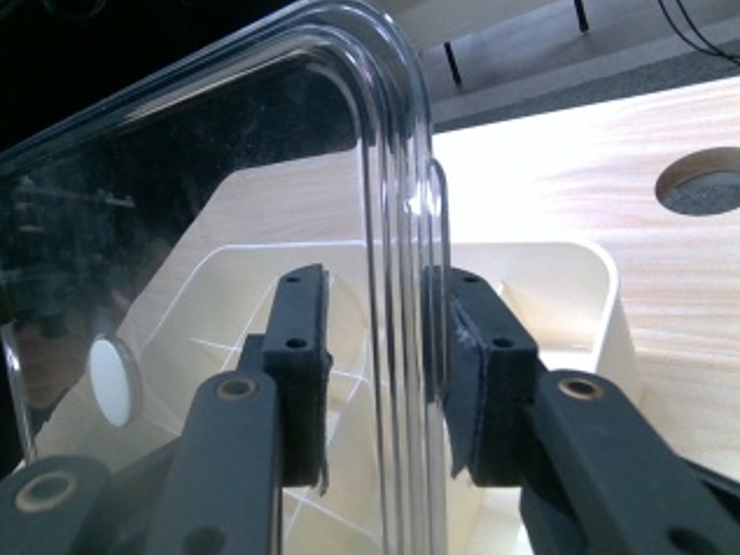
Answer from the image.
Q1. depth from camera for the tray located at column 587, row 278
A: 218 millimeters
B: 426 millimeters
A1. A

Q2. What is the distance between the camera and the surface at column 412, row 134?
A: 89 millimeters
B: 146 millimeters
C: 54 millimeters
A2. A

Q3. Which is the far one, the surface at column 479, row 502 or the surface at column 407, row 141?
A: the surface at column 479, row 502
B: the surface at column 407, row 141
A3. A

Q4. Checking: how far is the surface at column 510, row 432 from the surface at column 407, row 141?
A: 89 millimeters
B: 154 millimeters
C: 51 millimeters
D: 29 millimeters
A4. C

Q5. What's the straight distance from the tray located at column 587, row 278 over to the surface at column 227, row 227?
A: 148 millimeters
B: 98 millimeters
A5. A

